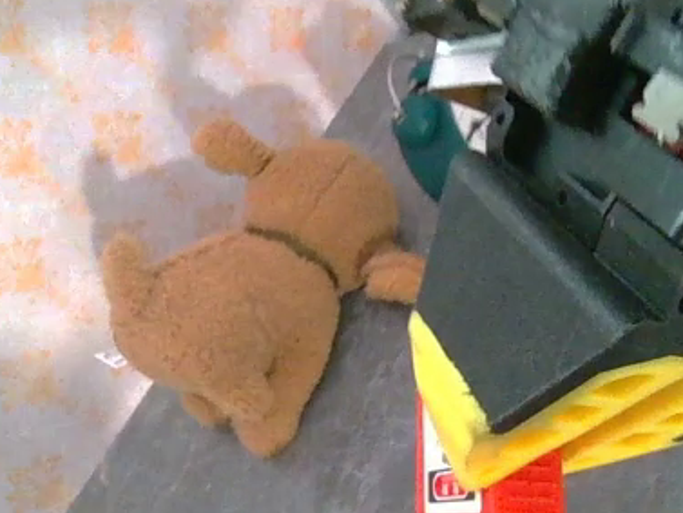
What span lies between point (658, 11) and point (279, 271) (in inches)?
15.15

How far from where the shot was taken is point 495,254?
133mm

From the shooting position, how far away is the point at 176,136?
689 mm

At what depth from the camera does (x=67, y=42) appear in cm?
62.6

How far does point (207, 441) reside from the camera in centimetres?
55.4

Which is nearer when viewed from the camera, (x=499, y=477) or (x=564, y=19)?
(x=564, y=19)

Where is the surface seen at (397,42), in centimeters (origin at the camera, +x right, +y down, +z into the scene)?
(6.4, -23.9, 82.7)

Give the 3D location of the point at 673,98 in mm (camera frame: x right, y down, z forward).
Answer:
(43, -20, 93)

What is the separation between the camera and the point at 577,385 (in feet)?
0.383

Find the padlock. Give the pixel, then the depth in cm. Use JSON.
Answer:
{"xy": [488, 501], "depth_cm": 15.2}

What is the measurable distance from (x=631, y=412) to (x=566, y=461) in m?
0.021

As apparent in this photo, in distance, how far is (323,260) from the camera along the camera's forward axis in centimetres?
52.0

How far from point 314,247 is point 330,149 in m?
0.080

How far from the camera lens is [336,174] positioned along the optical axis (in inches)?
20.84

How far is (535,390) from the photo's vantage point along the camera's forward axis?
118mm

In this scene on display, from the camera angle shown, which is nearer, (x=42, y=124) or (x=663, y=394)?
(x=663, y=394)

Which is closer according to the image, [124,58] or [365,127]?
[124,58]

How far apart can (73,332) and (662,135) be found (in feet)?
1.985
